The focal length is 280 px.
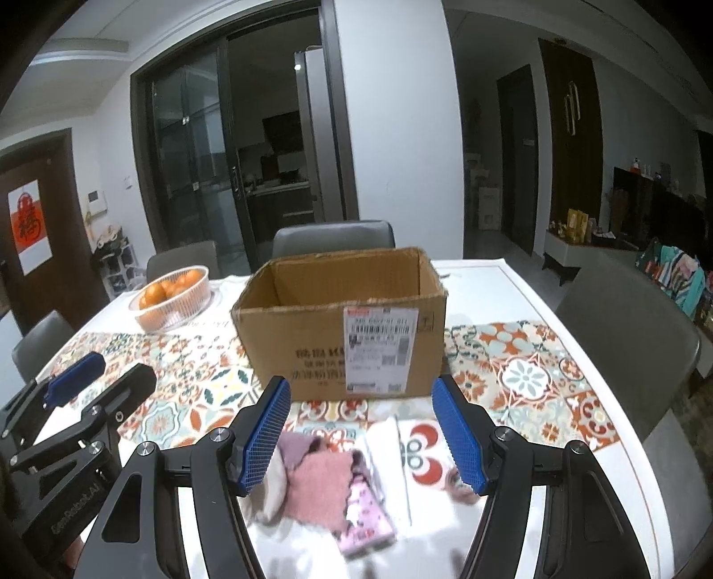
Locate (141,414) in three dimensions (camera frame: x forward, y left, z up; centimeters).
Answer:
(32.2, 36.4, -17.9)

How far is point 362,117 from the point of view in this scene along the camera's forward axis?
45.80 inches

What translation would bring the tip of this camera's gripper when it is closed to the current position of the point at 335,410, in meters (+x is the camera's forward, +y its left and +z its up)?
(0.204, 0.033, -0.096)

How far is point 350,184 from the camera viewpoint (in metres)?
1.370

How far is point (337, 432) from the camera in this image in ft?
0.994

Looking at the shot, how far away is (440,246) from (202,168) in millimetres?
1607

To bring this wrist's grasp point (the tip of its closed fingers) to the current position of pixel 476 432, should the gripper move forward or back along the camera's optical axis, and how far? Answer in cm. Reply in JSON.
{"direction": "back", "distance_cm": 5.3}

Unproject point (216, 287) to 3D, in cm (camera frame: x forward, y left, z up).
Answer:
(72.2, 41.9, 5.5)

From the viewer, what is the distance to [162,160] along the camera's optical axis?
4.529 ft

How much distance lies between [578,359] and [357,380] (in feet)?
1.156

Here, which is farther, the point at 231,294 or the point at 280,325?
the point at 231,294

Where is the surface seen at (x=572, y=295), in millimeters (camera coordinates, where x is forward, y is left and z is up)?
(467, -461, 25)

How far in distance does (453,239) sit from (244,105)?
3344 mm

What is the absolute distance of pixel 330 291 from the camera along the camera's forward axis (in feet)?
1.363

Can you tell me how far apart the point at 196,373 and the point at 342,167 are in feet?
4.159

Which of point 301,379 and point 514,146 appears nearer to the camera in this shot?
point 301,379

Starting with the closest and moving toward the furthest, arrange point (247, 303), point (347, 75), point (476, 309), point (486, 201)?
point (247, 303), point (476, 309), point (347, 75), point (486, 201)

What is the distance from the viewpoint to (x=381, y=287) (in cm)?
40.9

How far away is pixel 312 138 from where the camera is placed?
1.451 m

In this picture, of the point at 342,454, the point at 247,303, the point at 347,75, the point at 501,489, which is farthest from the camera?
the point at 347,75

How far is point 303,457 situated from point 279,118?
12.428ft

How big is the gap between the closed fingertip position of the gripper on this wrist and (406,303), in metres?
0.143

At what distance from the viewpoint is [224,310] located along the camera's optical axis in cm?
60.0

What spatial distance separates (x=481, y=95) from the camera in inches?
97.37

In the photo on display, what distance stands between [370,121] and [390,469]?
1445mm

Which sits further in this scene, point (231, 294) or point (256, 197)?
point (256, 197)

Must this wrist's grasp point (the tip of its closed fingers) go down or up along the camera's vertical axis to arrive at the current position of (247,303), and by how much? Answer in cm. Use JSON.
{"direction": "up", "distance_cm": 4.1}
